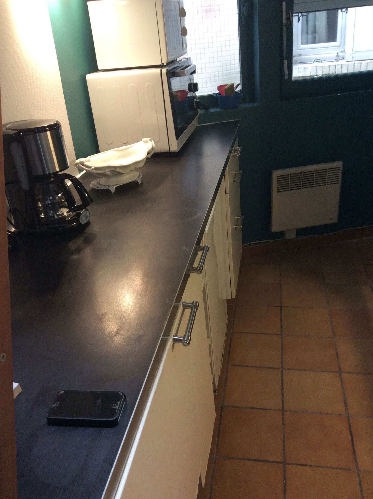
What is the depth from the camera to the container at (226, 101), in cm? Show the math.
Opposite edges: (213, 96), (243, 96)
True size across the line of sight: about 17.2 cm
Apparent size = 243 - 213 = 30 px
Focal length: about 460 px
Distance = focal length * true size / apparent size = 460 * 17.2 / 30 = 263.7 cm
